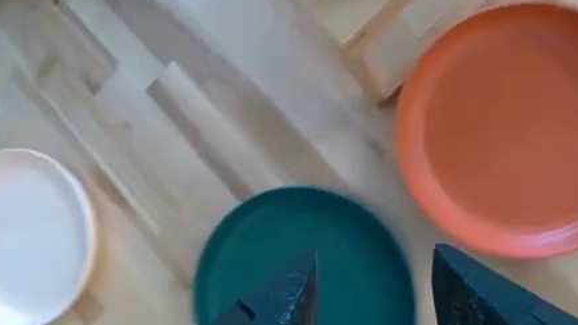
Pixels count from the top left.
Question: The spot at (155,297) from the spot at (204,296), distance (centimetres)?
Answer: Approx. 7.1cm.

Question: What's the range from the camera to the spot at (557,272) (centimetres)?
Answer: Approx. 32.6cm.

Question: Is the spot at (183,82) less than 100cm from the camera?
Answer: Yes.

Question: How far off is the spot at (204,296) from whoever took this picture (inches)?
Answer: Approx. 15.6in.

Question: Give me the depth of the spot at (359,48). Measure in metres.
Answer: Approx. 0.240m.

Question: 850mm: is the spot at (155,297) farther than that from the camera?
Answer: No.

